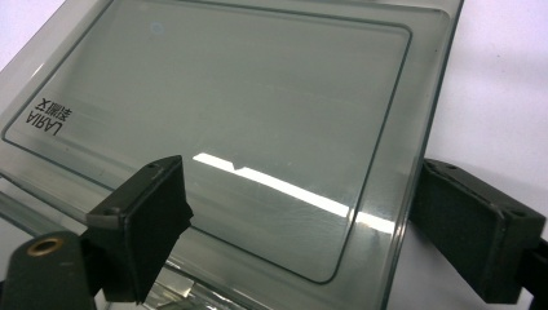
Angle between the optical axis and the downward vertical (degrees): 21
